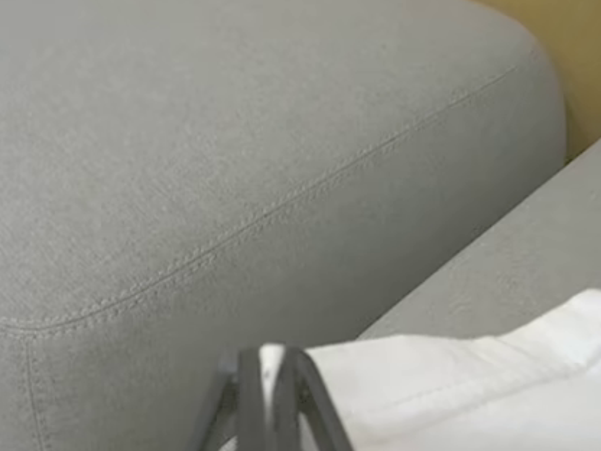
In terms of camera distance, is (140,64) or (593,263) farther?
(140,64)

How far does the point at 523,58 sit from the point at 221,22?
0.824 feet

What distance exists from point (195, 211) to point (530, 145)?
0.31 m

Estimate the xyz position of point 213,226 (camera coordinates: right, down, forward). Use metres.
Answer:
(-0.054, 0.001, 0.436)

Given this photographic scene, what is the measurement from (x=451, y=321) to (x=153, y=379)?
0.583ft

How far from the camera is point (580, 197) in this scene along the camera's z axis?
1.354 feet

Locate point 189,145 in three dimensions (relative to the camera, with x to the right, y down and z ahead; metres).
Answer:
(-0.074, -0.053, 0.473)

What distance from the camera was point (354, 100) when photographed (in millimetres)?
523

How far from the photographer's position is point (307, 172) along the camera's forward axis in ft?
1.56

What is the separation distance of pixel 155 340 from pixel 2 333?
0.09 metres

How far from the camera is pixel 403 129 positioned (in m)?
0.52

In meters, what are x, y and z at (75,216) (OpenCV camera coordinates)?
(-0.137, -0.006, 0.426)

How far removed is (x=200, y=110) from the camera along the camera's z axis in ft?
1.64

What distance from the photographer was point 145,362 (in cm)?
40.0

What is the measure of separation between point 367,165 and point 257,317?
0.14 meters

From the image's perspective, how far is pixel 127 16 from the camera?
0.61 m

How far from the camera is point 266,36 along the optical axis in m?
0.58

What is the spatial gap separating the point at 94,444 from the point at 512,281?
9.85 inches

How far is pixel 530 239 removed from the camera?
0.39m
